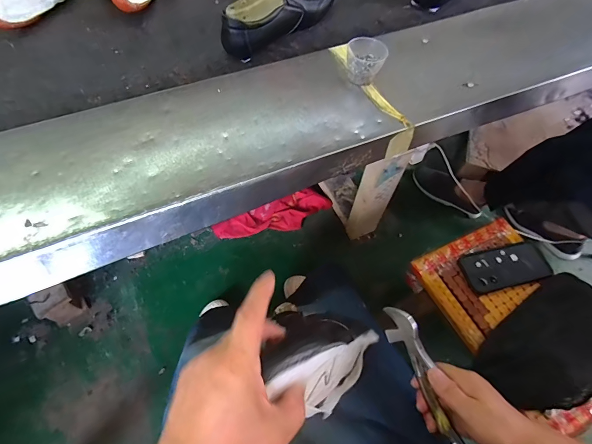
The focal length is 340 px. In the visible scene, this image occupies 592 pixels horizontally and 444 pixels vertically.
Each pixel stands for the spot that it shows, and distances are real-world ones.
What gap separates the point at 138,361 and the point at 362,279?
75.3cm

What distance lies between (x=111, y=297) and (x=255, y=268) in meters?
0.477

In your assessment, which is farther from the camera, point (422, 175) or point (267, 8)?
point (422, 175)

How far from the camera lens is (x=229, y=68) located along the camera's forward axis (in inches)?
25.01

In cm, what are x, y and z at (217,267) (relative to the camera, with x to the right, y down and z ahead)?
(-27.4, 15.7, 116.7)

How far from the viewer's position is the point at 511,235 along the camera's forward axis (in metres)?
0.710

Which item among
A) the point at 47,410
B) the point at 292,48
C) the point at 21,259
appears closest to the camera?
the point at 21,259

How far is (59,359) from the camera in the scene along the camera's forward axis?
3.225 feet

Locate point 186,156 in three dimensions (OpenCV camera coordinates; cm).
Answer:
(-15.7, -9.5, 48.1)

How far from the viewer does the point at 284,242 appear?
121.2 cm

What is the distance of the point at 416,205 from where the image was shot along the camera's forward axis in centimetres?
129.6

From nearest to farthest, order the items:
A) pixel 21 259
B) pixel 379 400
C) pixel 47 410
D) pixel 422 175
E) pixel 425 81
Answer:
1. pixel 21 259
2. pixel 379 400
3. pixel 425 81
4. pixel 47 410
5. pixel 422 175

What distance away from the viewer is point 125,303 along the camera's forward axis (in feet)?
3.543

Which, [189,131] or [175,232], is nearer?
[175,232]

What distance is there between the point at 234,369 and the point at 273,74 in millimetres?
473

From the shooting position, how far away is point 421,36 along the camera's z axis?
0.625 metres

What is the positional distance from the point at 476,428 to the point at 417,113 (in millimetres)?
451

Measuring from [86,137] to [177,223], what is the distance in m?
0.196

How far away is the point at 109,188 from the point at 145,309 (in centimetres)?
74.7

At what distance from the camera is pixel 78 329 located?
1.021m

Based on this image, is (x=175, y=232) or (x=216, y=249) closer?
(x=175, y=232)

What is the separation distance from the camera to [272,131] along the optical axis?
0.503 metres

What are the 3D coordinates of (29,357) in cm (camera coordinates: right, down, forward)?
(-79.2, 40.2, 98.8)
